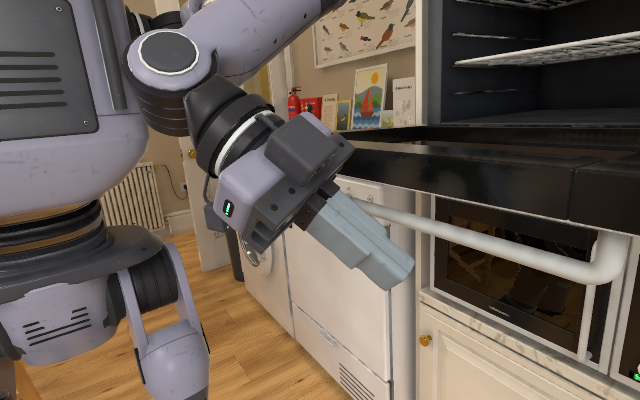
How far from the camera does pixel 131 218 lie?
2.902 metres

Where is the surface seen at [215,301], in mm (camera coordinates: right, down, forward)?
(-597, 580, 2004)

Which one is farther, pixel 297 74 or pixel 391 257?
pixel 297 74

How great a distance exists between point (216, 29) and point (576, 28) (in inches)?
41.75

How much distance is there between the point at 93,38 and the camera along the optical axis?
0.418 m

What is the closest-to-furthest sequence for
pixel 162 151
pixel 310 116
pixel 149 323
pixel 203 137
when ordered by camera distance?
1. pixel 203 137
2. pixel 310 116
3. pixel 149 323
4. pixel 162 151

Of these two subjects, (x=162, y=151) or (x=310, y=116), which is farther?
(x=162, y=151)

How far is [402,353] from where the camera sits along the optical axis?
105.7 centimetres

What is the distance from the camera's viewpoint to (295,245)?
1375 millimetres

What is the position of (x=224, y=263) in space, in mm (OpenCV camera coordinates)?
(-665, 442, 2441)

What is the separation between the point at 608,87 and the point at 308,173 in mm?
1044

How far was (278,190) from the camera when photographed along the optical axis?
22.1cm

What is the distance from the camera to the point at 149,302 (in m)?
0.650

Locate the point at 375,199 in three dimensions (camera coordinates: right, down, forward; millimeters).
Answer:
(144, -1, 910)

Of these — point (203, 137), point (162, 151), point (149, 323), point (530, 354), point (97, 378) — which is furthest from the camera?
point (162, 151)

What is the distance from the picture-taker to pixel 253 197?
0.212m

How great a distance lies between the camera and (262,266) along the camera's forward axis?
1631mm

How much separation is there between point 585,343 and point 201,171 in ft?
6.831

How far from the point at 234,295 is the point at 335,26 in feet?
5.319

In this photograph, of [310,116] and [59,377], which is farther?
[59,377]

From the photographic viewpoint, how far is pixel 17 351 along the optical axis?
0.551m

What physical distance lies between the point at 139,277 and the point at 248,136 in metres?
0.528

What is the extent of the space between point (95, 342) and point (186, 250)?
7.496ft
